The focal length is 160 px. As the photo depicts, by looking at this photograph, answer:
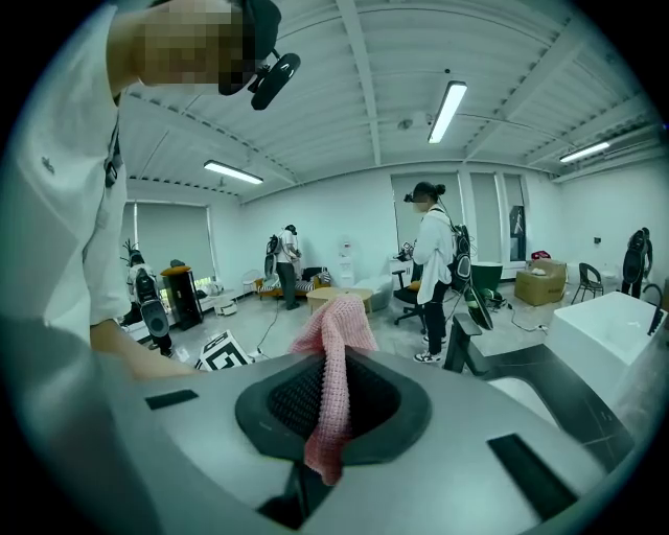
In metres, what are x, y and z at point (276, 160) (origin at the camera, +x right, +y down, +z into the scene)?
(-1.192, -2.090, 2.580)

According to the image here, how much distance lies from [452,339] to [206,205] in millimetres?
4647

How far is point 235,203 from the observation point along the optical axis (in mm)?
3698

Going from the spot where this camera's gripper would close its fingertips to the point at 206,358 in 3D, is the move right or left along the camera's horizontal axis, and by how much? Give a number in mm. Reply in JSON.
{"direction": "left", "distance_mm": 192}

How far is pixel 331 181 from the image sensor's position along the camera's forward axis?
3.31 metres

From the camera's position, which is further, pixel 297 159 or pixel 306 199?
pixel 306 199

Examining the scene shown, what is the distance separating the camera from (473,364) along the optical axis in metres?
0.24

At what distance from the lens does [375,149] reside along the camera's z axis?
230.7 centimetres

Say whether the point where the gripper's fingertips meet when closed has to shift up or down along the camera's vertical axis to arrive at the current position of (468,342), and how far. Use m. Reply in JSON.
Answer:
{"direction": "down", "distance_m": 0.128}

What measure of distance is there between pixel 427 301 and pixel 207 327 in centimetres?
341.8

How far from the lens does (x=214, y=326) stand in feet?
7.74

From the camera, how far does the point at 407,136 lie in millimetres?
2121

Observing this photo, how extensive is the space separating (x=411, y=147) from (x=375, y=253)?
2.30m

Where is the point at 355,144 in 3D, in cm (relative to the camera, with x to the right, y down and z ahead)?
(31.7, -221.7, 238.5)

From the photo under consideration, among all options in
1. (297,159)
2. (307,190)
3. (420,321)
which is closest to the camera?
(420,321)

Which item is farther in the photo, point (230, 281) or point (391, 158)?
point (230, 281)

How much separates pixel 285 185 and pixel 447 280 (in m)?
3.78

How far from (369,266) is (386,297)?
39.48 inches

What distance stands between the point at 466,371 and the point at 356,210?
3.35m

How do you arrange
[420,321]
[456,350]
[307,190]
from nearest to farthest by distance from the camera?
[456,350]
[420,321]
[307,190]

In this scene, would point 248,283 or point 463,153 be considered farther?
point 248,283

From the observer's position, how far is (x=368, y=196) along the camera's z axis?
10.462ft

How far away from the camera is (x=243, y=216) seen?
3.96 metres

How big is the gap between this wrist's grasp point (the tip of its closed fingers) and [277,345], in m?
2.13

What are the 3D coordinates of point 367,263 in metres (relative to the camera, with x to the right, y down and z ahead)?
(0.641, -0.098, 3.406)

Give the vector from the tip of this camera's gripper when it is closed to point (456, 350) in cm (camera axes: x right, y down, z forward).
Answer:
(30.5, 15.5, 20.9)

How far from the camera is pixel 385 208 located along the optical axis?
315.2 cm
